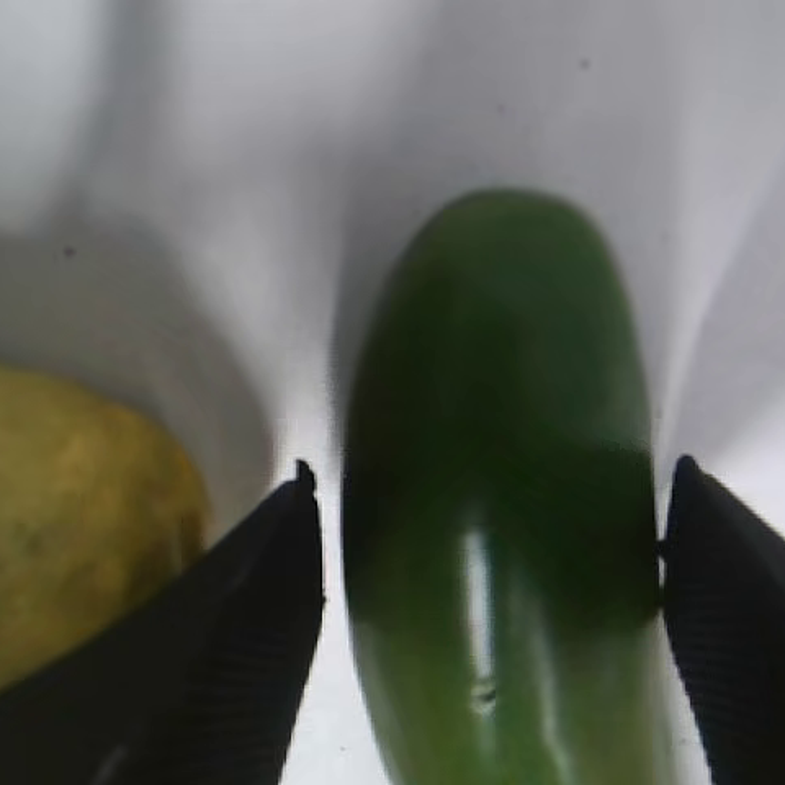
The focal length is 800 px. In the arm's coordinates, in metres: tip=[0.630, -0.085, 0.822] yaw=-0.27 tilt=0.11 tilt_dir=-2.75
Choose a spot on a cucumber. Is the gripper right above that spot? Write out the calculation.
Cucumber: pixel (497, 408)
Spot straight below the gripper: (491, 531)
Gap right in the picture: about 0.001 m
Gap up in the picture: about 0.023 m
Picture right, in the arm's axes = (cos(yaw), sin(yaw)) = (cos(-0.27), sin(-0.27)) = (0.964, -0.267)
Picture up, in the arm's axes = (-sin(yaw), cos(yaw)) = (0.267, 0.964)
Move = gap right * picture right + gap up * picture up = 0.001 * (0.964, -0.267) + 0.023 * (0.267, 0.964) = (0.007, 0.022) m
Goal = tip + move = (0.630, -0.085) + (0.007, 0.022) = (0.637, -0.063) m
Length of the move = sqrt(0.007^2 + 0.022^2) = 0.023 m
Lined up (within 0.02 m)? 0.023 >= 0.02, so no
